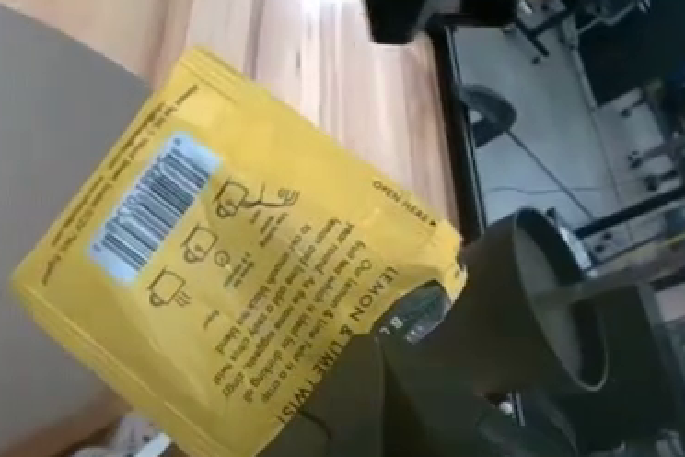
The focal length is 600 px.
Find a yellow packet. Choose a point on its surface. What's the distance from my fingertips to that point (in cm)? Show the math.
Where the fingertips would meet: at (380, 361), depth ~ 10.9 cm
Yellow packet: at (229, 253), depth ~ 11.4 cm
Forward = object depth - fingertip depth = 11.4 - 10.9 = 0.5 cm
Right of the fingertips ~ -2.8 cm
Down from the fingertips ~ -2.0 cm
Distance = sqrt(forward**2 + right**2 + down**2) = sqrt(0.5**2 + (-2.8)**2 + (-2.0)**2) = 3.5 cm
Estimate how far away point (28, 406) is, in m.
0.208
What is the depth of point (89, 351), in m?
0.113
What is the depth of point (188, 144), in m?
0.118
